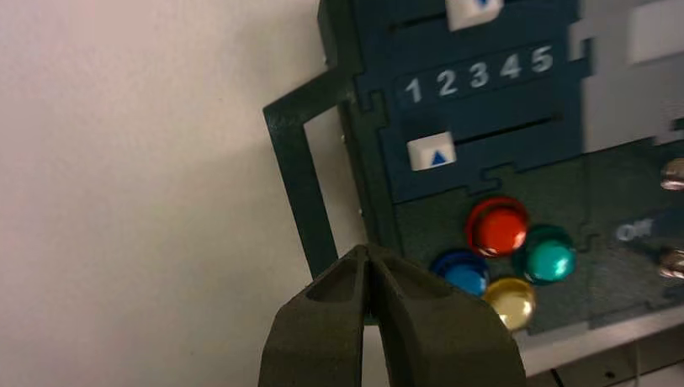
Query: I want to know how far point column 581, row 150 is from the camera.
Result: 0.183 meters
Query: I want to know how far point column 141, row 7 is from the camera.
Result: 0.224 meters
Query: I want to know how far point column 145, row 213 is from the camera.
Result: 0.259 meters
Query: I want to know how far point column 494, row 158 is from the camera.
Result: 0.179 meters
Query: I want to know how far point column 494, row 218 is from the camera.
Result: 0.181 meters
